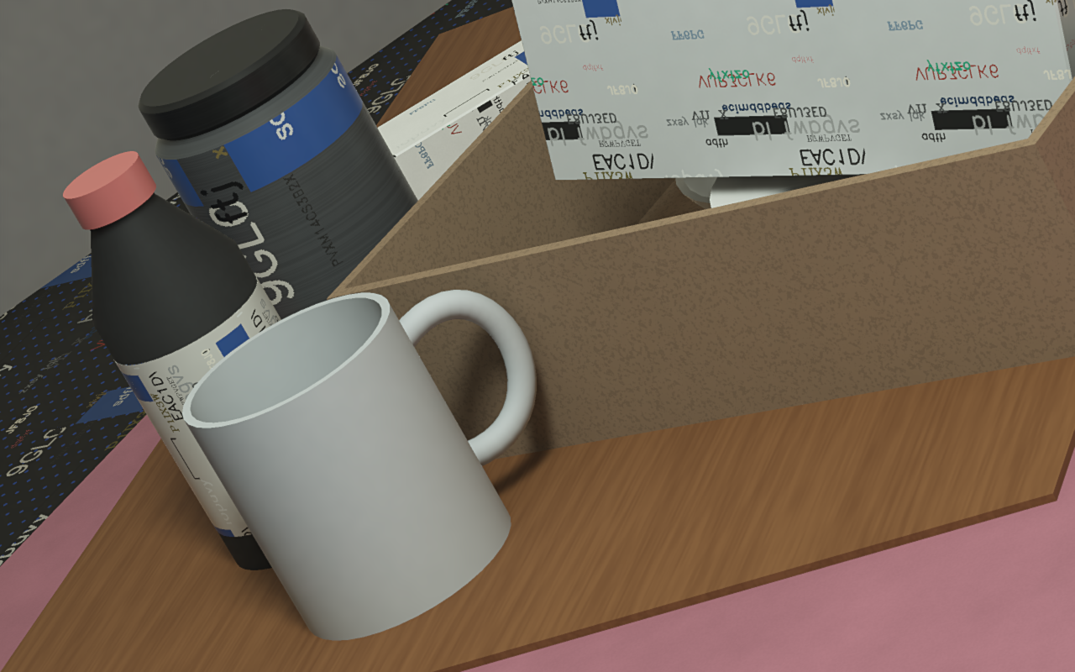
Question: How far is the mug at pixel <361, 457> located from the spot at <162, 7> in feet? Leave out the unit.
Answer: 10.9

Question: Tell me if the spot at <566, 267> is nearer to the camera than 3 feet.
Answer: No

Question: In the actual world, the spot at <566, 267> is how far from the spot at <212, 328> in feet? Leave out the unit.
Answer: 0.4

